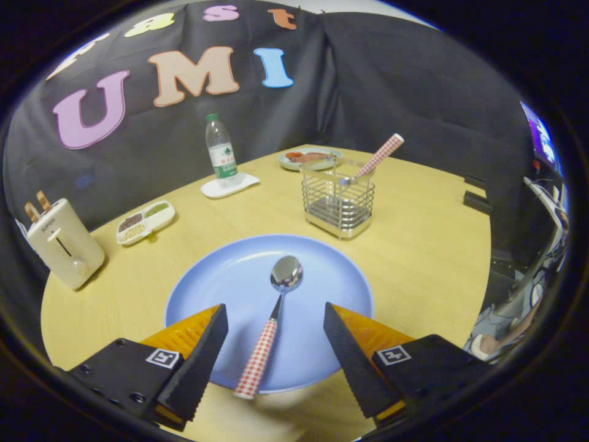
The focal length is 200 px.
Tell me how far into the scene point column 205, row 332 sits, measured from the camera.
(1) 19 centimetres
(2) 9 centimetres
(2) 9 centimetres
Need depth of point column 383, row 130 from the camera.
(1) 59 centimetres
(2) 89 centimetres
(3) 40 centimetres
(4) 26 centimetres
(2) 89 centimetres
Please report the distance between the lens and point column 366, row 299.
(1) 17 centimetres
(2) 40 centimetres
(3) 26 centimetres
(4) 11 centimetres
(1) 17 centimetres
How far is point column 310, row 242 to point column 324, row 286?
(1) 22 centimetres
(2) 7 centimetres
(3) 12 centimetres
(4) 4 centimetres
(2) 7 centimetres
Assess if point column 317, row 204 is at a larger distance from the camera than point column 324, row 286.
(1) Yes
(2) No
(1) Yes
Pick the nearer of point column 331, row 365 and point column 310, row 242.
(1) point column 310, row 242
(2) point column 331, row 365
(2) point column 331, row 365
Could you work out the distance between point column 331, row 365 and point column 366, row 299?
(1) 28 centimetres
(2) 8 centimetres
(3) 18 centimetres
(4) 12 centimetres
(2) 8 centimetres
